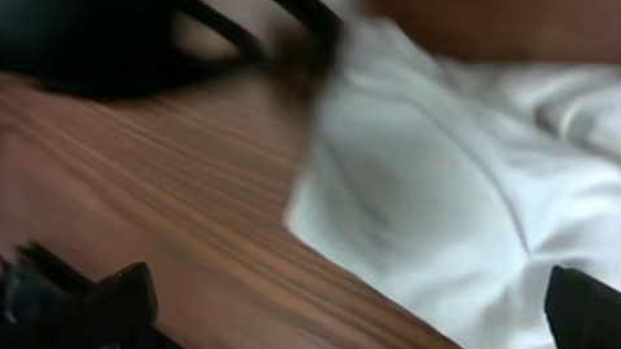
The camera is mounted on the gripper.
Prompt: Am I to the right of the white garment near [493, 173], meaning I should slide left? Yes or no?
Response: No

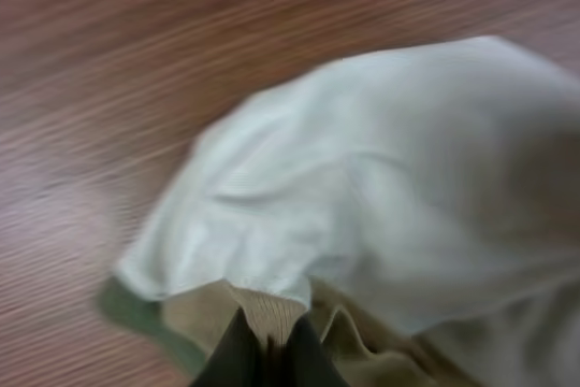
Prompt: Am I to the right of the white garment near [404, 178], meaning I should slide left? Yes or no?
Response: No

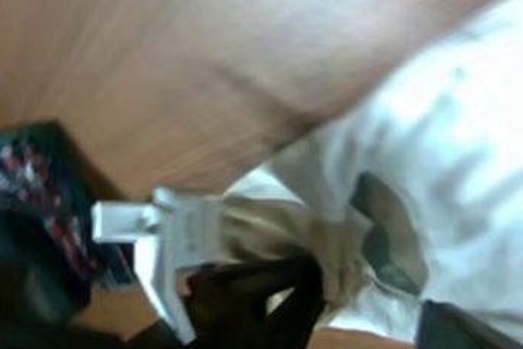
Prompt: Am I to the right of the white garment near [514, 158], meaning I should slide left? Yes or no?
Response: No

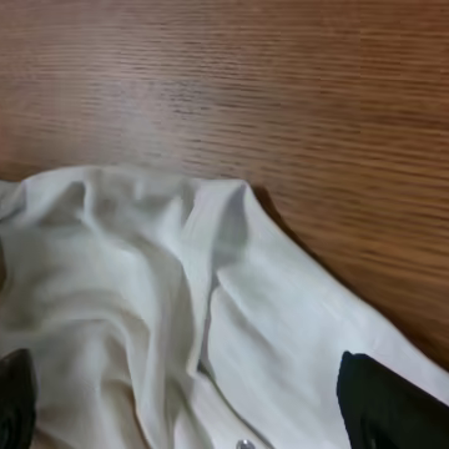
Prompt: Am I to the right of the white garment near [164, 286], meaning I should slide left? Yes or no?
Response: Yes

